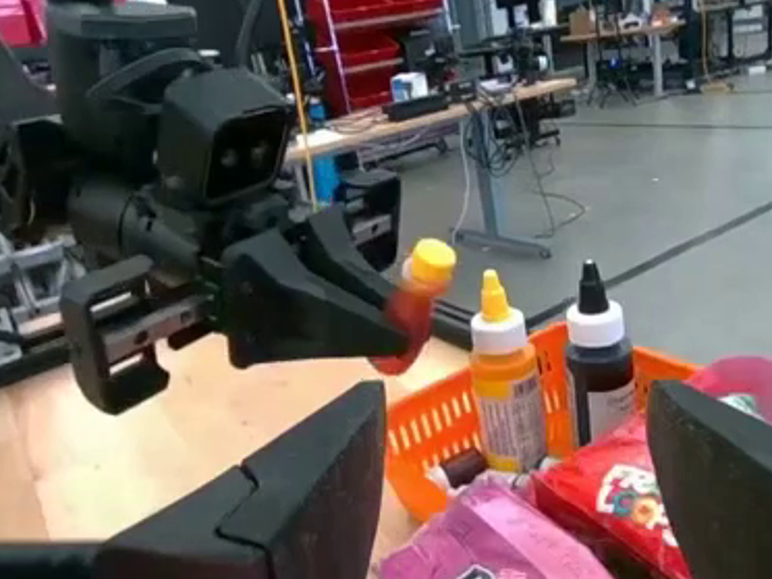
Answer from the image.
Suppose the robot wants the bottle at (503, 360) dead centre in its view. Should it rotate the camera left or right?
right
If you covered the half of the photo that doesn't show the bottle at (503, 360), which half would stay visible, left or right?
right
